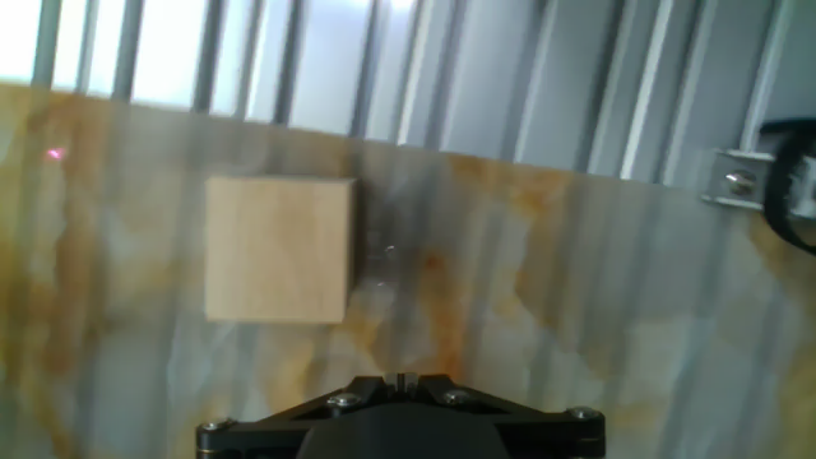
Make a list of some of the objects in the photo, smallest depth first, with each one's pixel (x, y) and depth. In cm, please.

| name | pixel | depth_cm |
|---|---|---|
| wooden block | [278, 249] | 22.7 |
| metal bracket | [737, 179] | 29.5 |

